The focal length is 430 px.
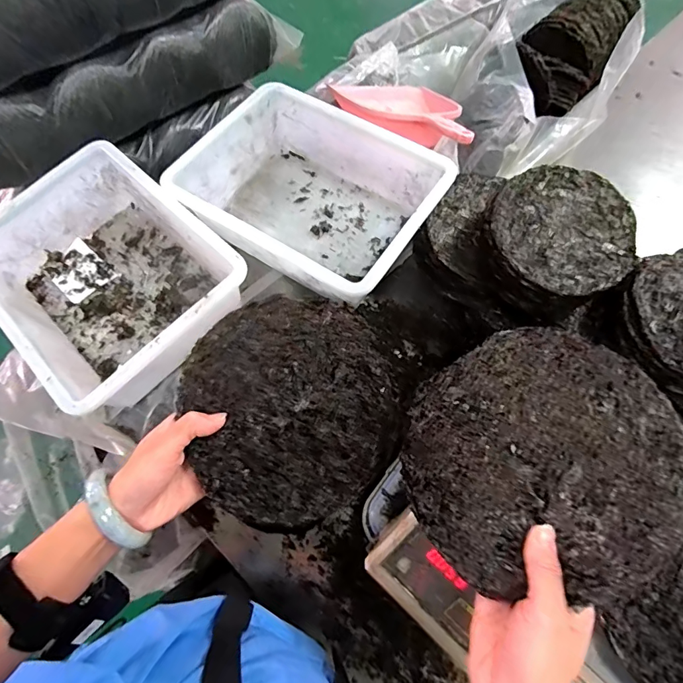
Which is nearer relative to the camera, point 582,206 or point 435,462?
point 435,462

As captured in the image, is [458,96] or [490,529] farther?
[458,96]

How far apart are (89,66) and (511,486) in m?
1.172

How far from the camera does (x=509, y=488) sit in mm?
332

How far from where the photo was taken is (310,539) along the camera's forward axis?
0.704 meters

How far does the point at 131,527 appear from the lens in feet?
1.119

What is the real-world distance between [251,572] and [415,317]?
1.787ft

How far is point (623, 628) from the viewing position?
1.324ft

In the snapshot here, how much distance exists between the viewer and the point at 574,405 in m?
0.331

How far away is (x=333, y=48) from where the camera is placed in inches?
86.19

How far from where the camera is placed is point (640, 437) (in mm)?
300

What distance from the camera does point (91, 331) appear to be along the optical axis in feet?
2.174

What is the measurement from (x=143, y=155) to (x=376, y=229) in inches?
32.59

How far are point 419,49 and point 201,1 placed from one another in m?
0.535

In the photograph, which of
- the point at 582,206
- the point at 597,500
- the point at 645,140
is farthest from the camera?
the point at 645,140

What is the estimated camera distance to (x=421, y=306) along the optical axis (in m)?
0.894

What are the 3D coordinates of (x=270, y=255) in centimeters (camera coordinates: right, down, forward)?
(-11.1, -13.4, 66.7)

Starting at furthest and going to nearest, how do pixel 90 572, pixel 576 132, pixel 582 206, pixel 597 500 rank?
pixel 576 132, pixel 582 206, pixel 90 572, pixel 597 500

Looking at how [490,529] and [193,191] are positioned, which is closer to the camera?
[490,529]

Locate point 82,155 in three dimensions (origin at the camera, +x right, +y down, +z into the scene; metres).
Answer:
(-0.401, -0.288, 0.663)

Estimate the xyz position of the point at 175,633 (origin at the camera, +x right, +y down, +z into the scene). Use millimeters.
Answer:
(-159, 279, 409)

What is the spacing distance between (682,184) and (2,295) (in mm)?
1438

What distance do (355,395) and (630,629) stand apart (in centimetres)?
33.7
